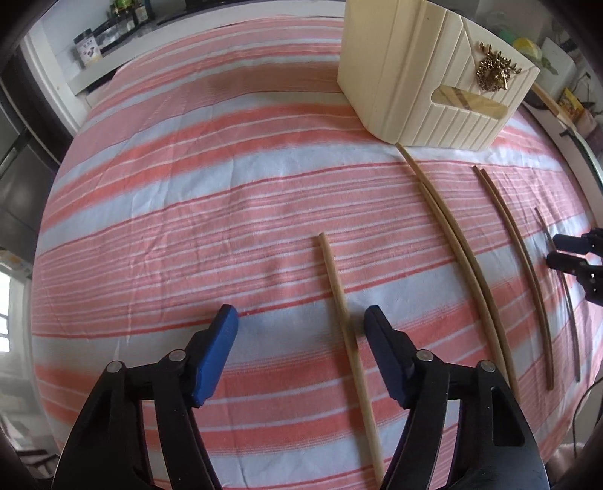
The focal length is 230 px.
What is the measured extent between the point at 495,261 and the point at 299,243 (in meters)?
0.15

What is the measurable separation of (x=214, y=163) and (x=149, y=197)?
5.5 centimetres

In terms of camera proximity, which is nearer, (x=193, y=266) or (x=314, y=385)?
(x=314, y=385)

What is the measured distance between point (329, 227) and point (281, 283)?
0.142 ft

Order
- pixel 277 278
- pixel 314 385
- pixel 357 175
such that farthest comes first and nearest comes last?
pixel 357 175, pixel 277 278, pixel 314 385

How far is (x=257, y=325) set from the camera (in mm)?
115

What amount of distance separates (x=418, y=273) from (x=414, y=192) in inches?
2.35

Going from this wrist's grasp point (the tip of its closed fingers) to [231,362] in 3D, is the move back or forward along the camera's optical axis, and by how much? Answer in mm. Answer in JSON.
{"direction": "back", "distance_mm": 23}

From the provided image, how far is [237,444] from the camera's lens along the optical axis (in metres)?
0.09

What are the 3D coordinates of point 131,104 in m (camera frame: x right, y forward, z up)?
(-0.215, 0.195, 0.185)

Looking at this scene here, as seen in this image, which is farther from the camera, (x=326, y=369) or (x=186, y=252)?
(x=186, y=252)

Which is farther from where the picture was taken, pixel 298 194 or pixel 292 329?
pixel 298 194

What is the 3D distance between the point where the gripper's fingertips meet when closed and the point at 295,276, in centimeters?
2.1

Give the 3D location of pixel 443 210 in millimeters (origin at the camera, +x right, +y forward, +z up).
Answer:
(100, 138, 27)

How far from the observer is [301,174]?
14.9 cm

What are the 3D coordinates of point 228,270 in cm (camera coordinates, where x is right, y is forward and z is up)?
(-4.0, 12.5, -1.2)

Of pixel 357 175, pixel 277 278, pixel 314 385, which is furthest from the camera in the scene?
pixel 357 175

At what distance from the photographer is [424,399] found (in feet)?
0.17

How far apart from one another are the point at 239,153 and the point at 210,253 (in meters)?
0.08

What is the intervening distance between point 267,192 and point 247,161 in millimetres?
32

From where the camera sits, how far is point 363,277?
12.5 cm

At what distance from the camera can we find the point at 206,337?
8.4cm

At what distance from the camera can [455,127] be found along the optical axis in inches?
5.55

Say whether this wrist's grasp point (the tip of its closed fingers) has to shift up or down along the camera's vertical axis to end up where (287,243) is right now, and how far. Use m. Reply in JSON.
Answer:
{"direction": "up", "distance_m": 0.038}

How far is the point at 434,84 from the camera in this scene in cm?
10.5

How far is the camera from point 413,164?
0.15 metres

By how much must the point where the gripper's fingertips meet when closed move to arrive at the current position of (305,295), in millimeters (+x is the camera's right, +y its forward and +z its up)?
(4, -9, 11)
